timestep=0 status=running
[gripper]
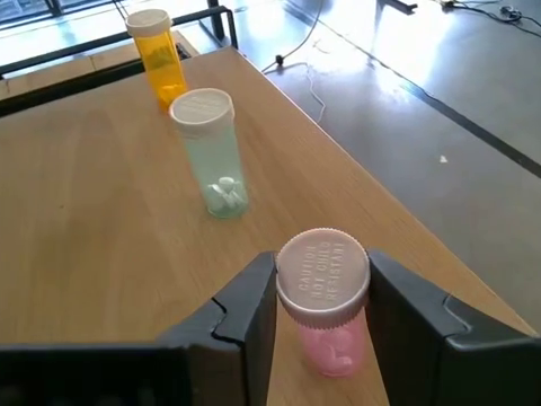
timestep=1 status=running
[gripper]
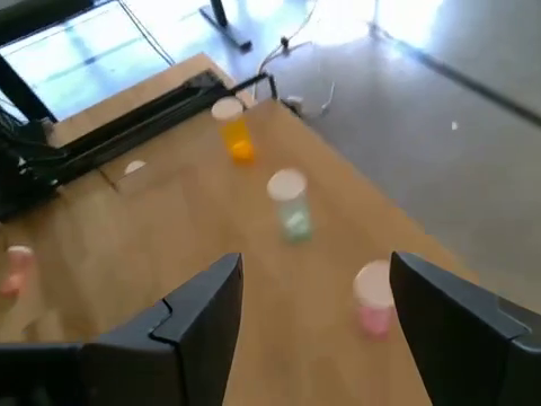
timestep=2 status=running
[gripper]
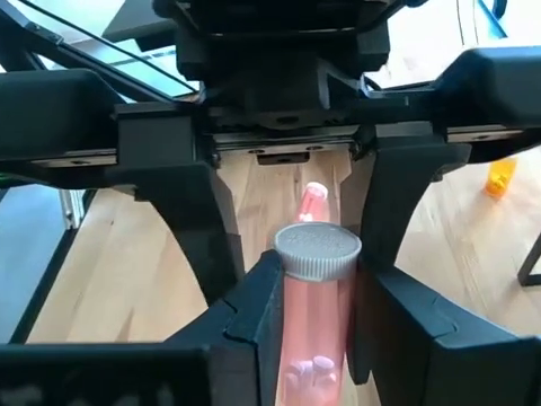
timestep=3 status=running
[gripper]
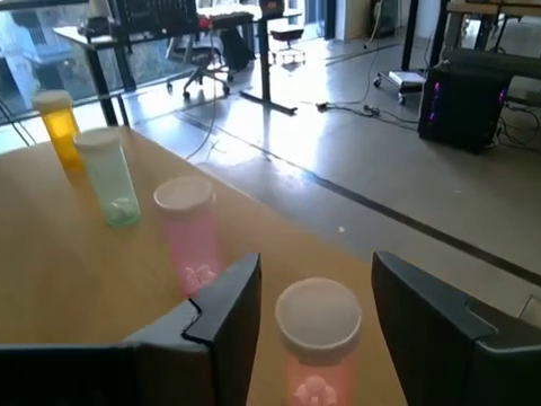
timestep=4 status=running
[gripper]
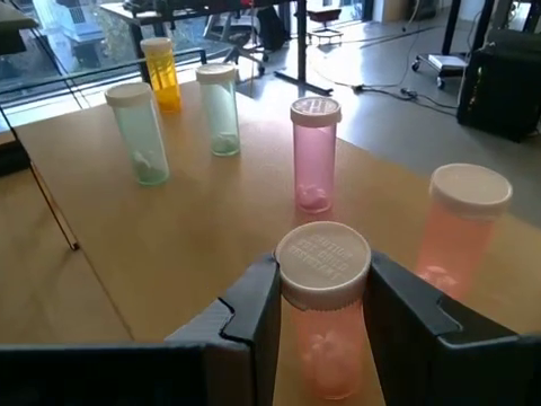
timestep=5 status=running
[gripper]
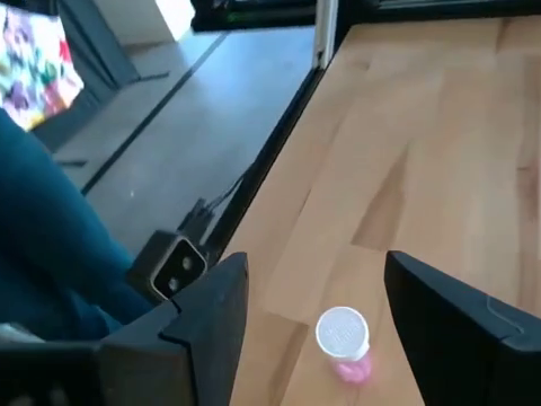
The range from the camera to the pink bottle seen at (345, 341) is 17.4 cm.
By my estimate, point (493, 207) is 26.3 cm from the camera.
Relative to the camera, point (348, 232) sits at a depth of 28.5 cm.
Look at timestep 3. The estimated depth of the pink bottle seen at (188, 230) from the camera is 16.7 cm.
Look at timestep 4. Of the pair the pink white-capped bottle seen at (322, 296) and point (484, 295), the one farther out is point (484, 295).
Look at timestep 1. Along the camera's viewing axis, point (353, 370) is 23.7 cm out.
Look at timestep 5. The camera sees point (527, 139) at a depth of 29.4 cm.
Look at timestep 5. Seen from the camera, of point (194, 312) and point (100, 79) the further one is point (100, 79).
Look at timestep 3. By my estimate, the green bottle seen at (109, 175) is 23.3 cm from the camera.
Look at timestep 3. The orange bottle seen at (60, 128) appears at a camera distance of 30.4 cm.
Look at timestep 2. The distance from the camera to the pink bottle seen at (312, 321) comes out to 10.1 cm.
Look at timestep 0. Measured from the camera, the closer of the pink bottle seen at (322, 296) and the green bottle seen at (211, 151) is the pink bottle.
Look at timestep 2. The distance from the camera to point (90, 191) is 56.5 cm.
